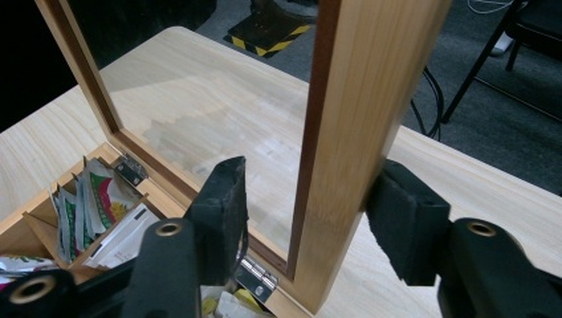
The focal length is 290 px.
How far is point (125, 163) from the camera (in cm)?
24.5
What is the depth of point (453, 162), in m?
0.296
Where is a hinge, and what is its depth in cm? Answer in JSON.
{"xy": [259, 281], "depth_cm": 17.8}
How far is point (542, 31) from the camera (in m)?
0.729
